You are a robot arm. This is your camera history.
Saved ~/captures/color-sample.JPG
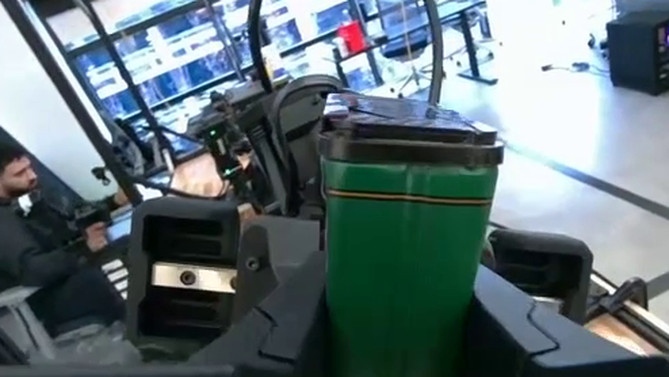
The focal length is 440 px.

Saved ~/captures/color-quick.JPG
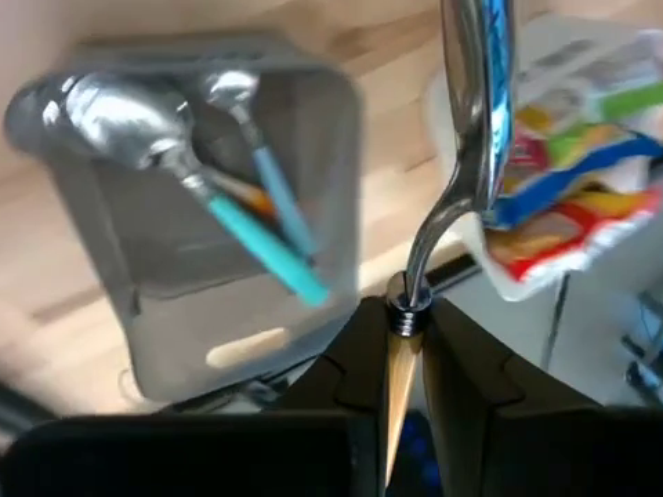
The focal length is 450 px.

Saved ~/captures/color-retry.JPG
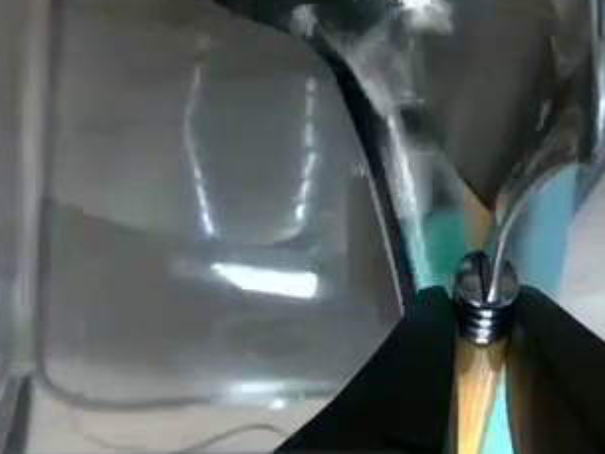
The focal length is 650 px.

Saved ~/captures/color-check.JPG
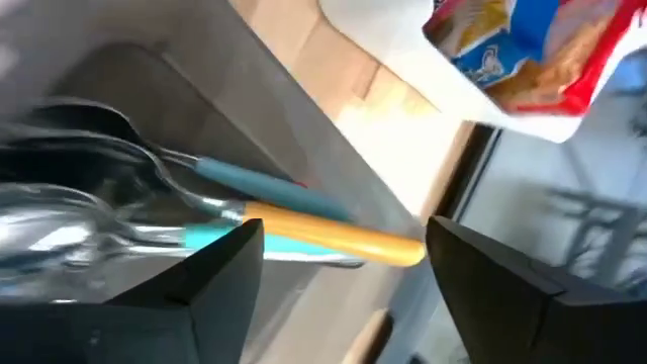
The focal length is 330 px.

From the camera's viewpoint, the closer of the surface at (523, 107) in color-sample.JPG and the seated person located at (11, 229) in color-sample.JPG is the seated person located at (11, 229) in color-sample.JPG.
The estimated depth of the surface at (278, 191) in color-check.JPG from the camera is 162 millimetres.
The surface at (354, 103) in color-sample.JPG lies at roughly 95 millimetres from the camera.
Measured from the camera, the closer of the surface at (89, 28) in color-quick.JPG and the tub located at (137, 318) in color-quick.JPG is the surface at (89, 28) in color-quick.JPG.
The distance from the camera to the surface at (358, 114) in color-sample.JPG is 80 millimetres.
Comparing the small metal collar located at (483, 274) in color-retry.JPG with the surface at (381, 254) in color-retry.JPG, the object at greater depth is the surface at (381, 254) in color-retry.JPG.
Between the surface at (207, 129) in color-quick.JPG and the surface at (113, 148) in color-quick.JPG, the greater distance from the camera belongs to the surface at (207, 129) in color-quick.JPG.
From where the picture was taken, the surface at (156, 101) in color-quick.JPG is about 227 millimetres away.
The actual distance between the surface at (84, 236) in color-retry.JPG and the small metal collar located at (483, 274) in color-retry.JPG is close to 89 millimetres.
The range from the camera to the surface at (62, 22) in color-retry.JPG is 115 millimetres.
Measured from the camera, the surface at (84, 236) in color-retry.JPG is 147 millimetres away.
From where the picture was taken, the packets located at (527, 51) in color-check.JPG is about 135 millimetres away.
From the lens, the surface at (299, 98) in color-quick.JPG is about 281 millimetres away.
